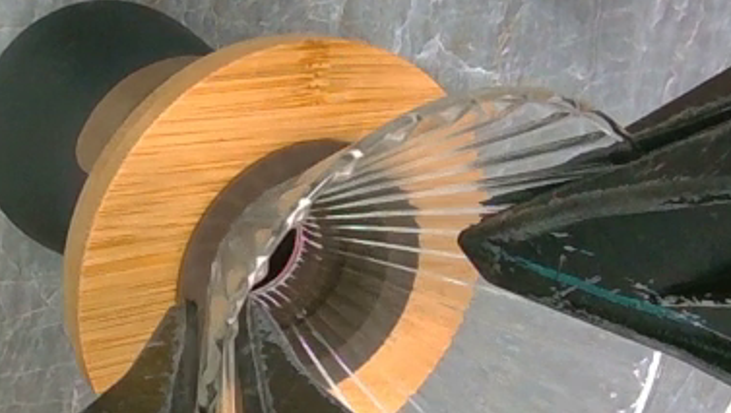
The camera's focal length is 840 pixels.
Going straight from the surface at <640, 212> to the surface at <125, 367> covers 4 in.
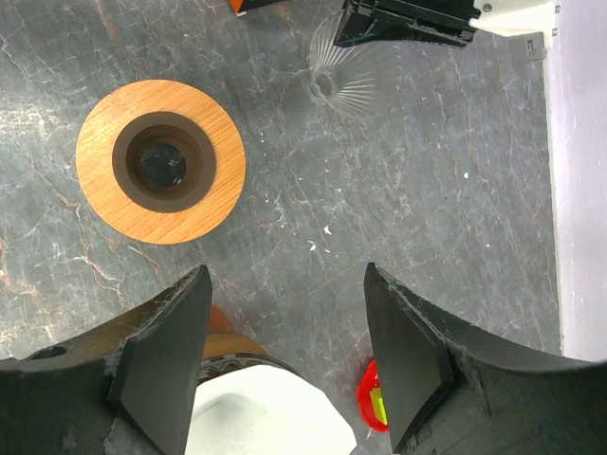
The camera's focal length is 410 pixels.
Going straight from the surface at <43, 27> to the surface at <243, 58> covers 7 in.
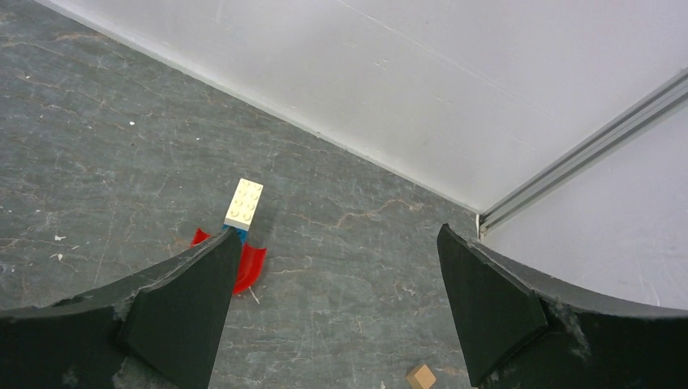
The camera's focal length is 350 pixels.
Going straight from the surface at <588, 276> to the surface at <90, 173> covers 27 in.
